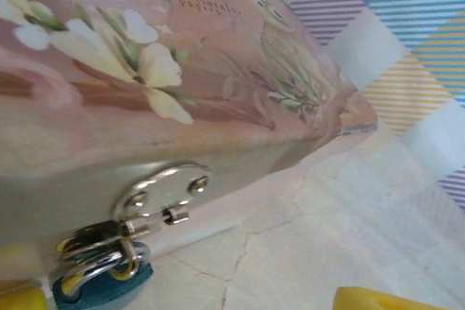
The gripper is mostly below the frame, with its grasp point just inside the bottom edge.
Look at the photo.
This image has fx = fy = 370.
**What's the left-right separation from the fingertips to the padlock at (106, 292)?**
20 mm left

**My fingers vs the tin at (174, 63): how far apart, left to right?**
3 mm left

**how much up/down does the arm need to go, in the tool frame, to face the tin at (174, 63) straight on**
57 mm up

